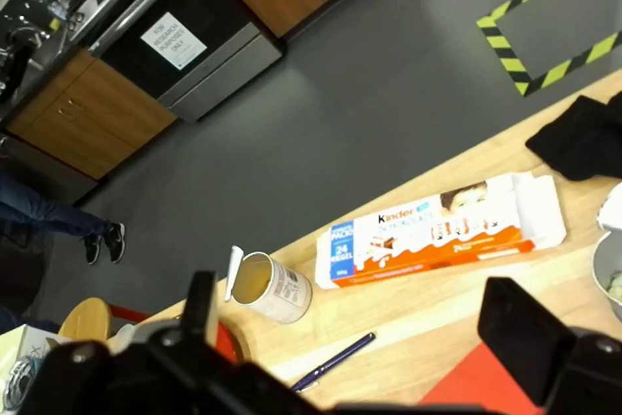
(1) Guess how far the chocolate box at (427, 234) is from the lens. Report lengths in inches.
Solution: Approximately 23.1 inches
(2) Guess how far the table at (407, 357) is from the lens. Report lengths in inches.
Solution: Approximately 22.5 inches
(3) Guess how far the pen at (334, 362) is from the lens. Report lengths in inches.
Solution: Approximately 24.7 inches
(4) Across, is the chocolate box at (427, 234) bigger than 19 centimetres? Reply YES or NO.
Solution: NO
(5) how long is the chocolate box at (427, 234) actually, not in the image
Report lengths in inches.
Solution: Approximately 12.0 inches
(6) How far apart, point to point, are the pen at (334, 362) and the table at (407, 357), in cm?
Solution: Approximately 9.9 centimetres
